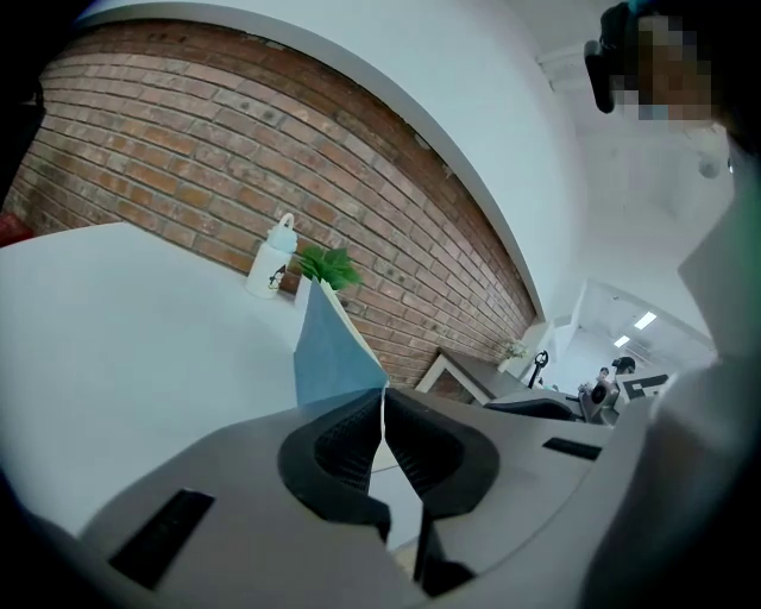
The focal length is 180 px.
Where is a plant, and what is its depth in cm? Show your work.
Pixel: (326, 264)
Endpoints: (298, 265), (355, 270)
Apparent span = sqrt((355 - 298)^2 + (270 - 265)^2) = 57 px
True span: about 15.0 cm
Depth = focal length * true span / apparent span = 180 * 15.0 / 57 = 47.4 cm
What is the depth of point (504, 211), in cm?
64.3
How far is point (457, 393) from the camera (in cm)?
141.4
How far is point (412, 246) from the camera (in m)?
0.68
